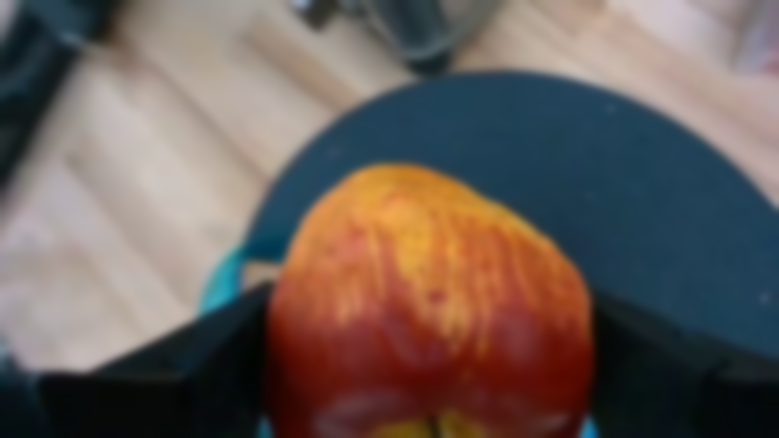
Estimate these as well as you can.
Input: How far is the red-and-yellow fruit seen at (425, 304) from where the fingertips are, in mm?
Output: 43 mm
